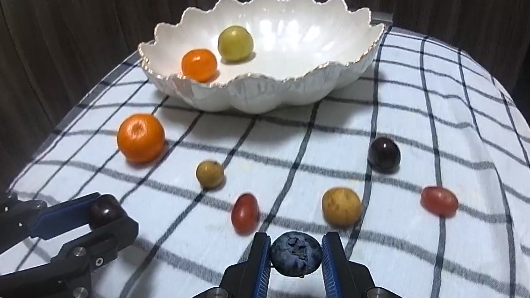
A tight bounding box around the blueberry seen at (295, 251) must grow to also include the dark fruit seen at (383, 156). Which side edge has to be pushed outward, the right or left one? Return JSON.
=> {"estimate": "right"}
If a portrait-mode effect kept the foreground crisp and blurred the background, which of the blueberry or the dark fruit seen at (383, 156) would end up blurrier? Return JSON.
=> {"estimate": "the dark fruit"}
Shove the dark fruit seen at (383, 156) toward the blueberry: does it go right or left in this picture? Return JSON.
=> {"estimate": "left"}
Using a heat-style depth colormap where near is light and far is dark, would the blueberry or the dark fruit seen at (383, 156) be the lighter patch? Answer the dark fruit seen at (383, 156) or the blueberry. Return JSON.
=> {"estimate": "the blueberry"}
